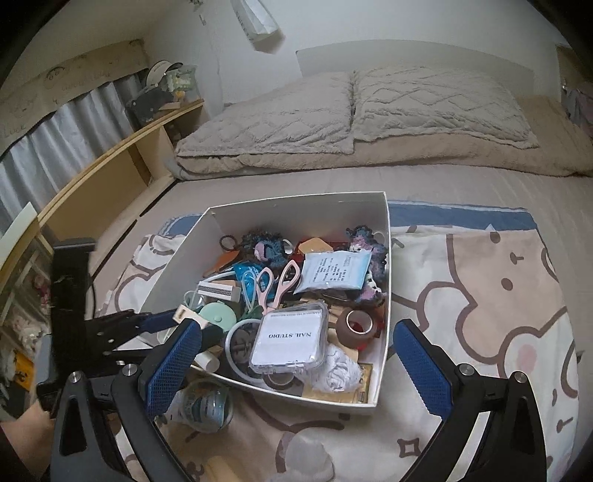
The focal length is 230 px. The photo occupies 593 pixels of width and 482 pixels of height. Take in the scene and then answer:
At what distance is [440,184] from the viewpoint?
1.576ft

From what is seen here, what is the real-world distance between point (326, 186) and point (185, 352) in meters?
0.57

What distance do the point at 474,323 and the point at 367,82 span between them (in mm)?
790

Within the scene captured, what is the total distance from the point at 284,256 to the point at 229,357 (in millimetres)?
182

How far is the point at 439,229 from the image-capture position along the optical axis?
1.080 feet

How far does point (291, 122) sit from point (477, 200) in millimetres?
602

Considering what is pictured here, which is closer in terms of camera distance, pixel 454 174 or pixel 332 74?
pixel 454 174

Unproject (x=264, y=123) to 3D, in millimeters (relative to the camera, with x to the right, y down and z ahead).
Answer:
(-121, -462, 706)

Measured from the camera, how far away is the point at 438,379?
62 mm

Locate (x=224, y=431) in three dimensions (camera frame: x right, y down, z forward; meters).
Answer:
(-0.095, 0.226, 0.216)

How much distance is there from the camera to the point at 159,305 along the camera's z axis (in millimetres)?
289

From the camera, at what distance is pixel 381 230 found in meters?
0.32

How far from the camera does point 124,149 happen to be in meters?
0.63

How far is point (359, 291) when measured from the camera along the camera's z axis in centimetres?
23.9

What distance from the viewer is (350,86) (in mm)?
655

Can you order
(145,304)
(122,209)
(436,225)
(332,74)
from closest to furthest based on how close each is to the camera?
(145,304) → (436,225) → (332,74) → (122,209)

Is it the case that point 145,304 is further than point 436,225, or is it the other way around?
point 436,225
